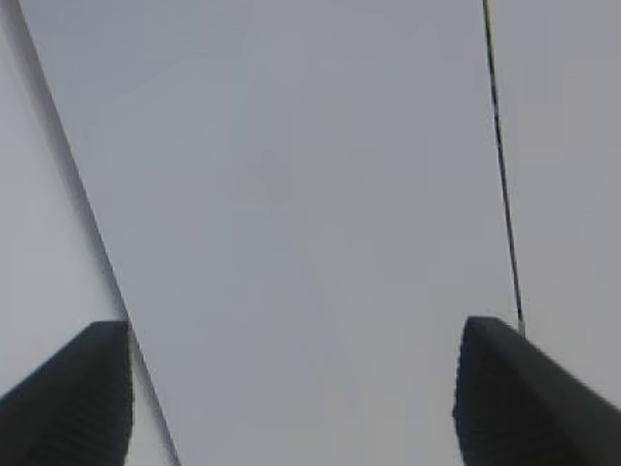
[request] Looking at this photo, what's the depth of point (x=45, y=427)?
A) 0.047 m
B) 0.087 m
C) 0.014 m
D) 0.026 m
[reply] B) 0.087 m
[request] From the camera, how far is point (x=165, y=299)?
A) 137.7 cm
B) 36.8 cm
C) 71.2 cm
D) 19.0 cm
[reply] C) 71.2 cm
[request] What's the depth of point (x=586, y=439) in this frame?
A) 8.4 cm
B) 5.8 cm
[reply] A) 8.4 cm
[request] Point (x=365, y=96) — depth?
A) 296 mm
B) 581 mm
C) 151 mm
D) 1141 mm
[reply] B) 581 mm
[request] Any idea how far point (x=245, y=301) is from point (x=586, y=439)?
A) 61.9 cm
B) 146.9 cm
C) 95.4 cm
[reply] A) 61.9 cm
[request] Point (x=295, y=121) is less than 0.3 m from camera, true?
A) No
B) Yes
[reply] A) No
